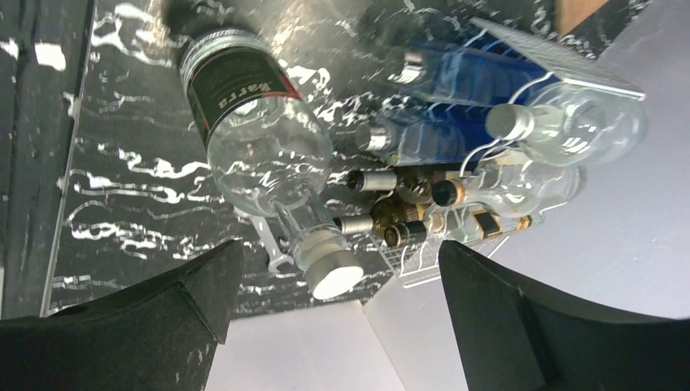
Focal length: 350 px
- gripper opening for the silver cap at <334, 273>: 0.031 meters.
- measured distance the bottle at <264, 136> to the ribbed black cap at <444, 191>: 0.213 meters.
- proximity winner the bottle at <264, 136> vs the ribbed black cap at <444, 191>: The bottle.
